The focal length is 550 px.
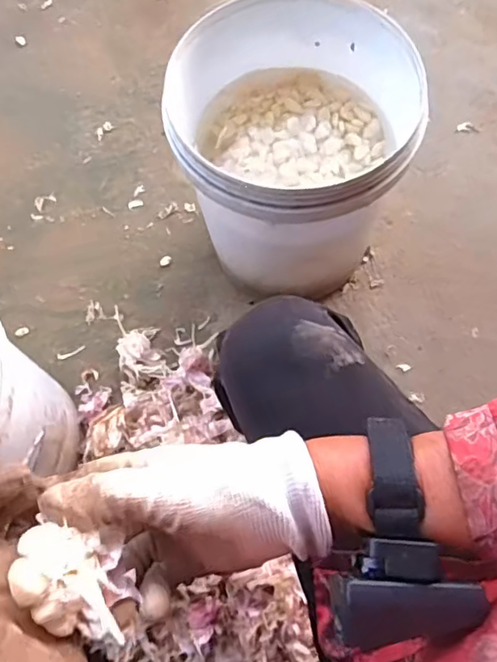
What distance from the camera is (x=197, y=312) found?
966mm

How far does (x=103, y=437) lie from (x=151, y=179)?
50.7 centimetres

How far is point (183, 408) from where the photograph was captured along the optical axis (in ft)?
2.783

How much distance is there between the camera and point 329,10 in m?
0.721

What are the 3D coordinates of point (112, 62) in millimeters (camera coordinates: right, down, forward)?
(-297, -586, 1178)

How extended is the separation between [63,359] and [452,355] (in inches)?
25.99

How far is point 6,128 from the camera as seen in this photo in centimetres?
111.0

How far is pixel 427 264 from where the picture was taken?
3.310 ft

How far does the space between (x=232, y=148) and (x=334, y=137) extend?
15.5 centimetres

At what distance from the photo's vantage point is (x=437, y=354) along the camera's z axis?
94.4 centimetres

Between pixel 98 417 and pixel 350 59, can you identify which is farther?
pixel 98 417

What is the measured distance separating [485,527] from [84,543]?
0.199m

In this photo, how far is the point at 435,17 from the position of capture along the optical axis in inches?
48.33

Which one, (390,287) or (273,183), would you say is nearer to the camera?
(273,183)

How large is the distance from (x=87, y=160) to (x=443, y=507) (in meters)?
1.001

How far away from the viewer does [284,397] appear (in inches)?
16.66

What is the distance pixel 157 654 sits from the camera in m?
0.682

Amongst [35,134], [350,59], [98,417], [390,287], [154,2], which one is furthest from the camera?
[154,2]

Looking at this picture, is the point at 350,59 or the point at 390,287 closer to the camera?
the point at 350,59

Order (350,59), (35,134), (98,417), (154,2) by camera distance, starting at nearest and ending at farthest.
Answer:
(350,59)
(98,417)
(35,134)
(154,2)

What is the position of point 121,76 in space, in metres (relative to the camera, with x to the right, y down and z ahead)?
(-0.273, -0.548, 1.162)

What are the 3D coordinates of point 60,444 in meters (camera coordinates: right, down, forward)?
(-0.259, 0.156, 0.778)

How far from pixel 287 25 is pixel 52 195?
546 mm
